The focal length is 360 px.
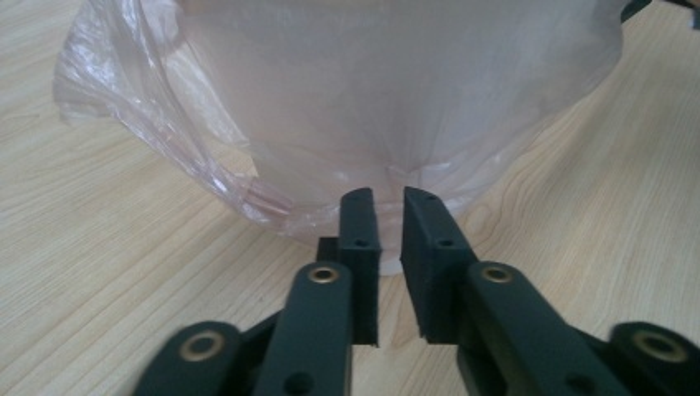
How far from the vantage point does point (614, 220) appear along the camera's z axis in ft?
0.71

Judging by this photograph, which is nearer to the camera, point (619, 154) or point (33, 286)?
point (33, 286)

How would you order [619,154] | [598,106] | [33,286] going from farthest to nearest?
[598,106] > [619,154] > [33,286]

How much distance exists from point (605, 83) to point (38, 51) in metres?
0.46

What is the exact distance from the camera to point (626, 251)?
0.20 m

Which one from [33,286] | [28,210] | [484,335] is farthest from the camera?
[28,210]

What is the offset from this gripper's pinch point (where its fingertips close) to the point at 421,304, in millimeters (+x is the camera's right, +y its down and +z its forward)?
(6, 18, -30)

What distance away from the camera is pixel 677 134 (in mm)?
260

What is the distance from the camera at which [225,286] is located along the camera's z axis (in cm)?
18.5

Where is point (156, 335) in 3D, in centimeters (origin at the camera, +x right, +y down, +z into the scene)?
(-9.2, 6.6, 17.0)

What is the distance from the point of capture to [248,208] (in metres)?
0.20

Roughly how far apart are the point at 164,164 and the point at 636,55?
398 millimetres

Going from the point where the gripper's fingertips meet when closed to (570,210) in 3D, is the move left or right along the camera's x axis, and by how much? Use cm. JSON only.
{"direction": "right", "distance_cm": 12.5}

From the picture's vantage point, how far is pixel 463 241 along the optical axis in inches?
3.12

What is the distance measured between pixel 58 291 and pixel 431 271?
0.645 ft

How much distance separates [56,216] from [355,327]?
0.21m

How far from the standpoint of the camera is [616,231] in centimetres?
21.1

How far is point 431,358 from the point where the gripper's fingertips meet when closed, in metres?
0.09

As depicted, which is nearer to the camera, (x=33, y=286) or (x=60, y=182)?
(x=33, y=286)

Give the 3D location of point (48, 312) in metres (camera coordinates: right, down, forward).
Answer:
(-0.147, 0.056, 0.174)

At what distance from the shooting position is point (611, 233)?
0.21m

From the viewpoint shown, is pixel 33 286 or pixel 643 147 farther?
pixel 643 147

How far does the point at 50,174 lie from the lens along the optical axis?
0.22m

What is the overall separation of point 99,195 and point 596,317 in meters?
0.28

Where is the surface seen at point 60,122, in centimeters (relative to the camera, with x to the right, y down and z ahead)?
(-20.0, -5.2, 24.6)

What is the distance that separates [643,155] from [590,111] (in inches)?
1.91

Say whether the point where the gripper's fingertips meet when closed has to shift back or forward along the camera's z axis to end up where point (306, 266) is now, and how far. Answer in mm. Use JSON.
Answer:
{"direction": "back", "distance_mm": 36}
